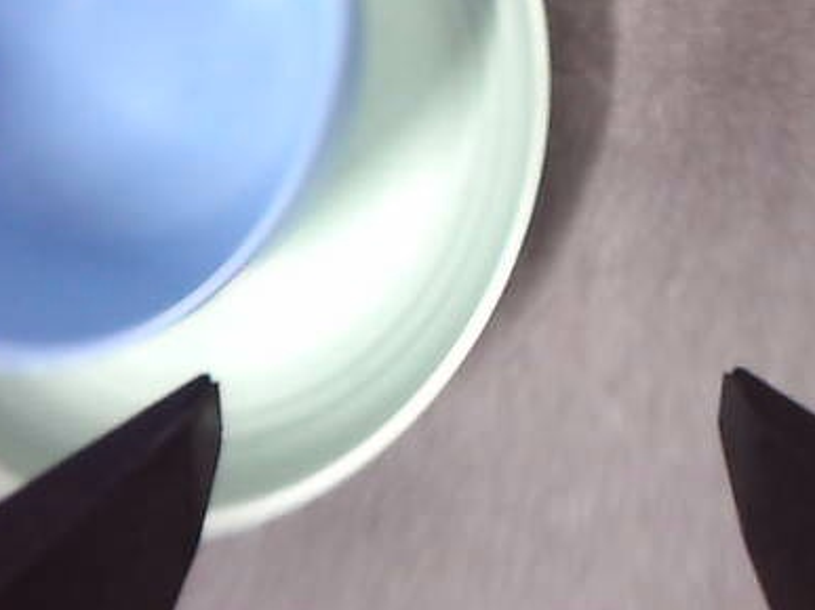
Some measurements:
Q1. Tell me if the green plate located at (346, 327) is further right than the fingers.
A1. no

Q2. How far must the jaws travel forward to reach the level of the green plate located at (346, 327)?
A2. approx. 9.9 centimetres

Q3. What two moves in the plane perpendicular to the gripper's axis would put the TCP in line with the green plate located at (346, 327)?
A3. 3.0 centimetres to the left, then 4.6 centimetres down

